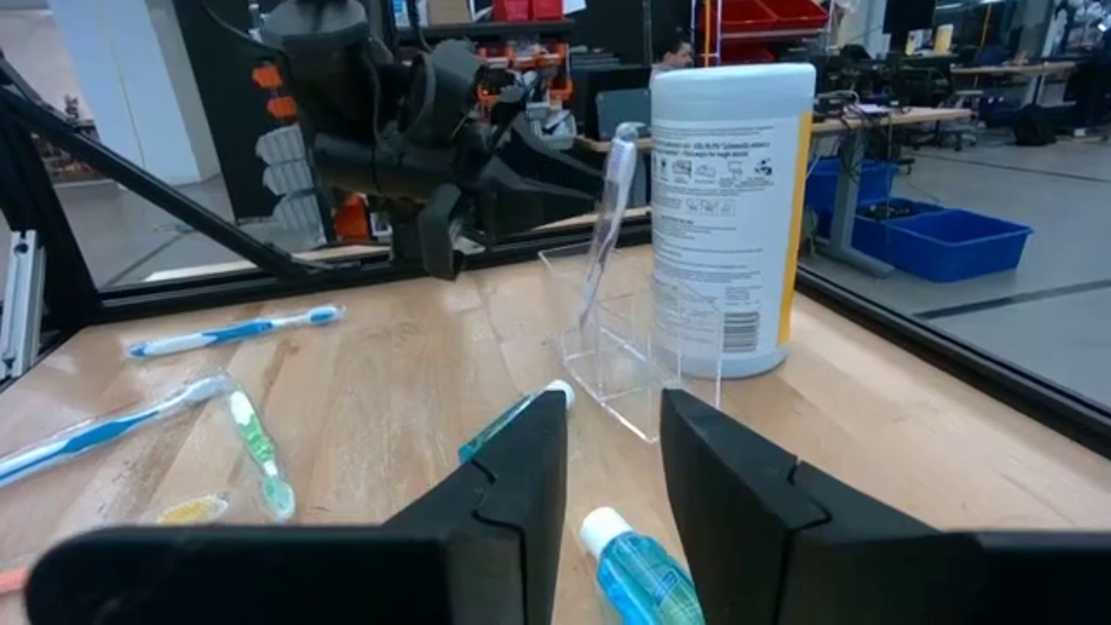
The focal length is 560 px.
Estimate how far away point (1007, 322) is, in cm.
226.6
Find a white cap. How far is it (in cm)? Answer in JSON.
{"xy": [603, 523], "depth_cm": 27.4}
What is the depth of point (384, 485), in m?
0.335
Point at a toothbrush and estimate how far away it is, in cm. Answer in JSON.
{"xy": [322, 315], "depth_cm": 56.4}
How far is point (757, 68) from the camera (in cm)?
34.4
